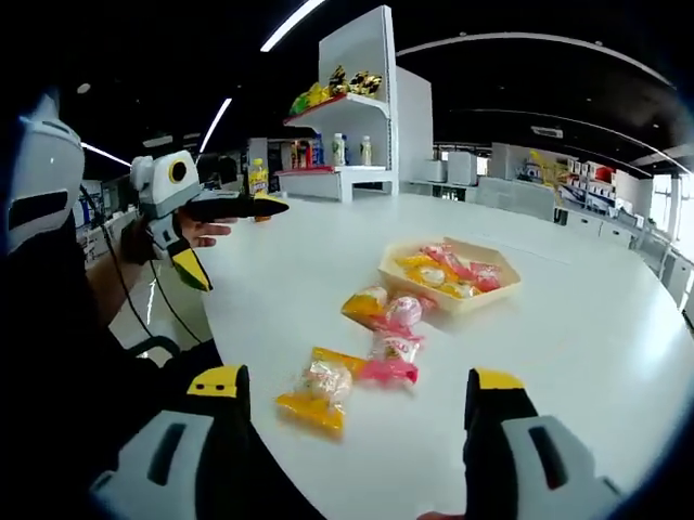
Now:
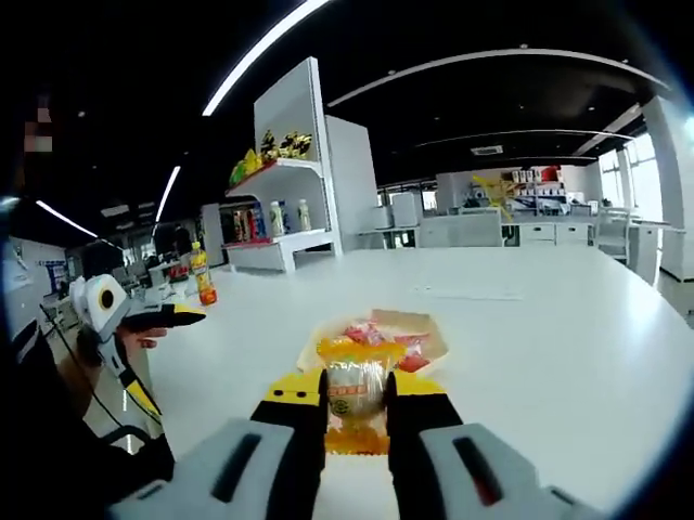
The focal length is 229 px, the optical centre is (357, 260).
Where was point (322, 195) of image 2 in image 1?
[387, 135]
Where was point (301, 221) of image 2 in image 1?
[363, 156]
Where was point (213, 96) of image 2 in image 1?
[274, 33]
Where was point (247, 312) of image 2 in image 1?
[307, 229]
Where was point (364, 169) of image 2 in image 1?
[424, 122]
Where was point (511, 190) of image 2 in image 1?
[564, 177]
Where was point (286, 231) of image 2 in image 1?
[346, 163]
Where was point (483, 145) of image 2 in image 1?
[543, 126]
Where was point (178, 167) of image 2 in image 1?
[229, 99]
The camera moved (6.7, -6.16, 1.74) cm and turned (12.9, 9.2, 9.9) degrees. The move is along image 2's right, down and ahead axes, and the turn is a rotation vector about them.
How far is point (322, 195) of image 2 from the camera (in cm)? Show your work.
Same point in image 1: (387, 135)
Lens distortion: too large to triangulate
Estimated depth: about 120.6 cm
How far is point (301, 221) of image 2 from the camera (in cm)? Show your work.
Same point in image 1: (363, 156)
Lens distortion: too large to triangulate
Estimated depth: about 122.0 cm
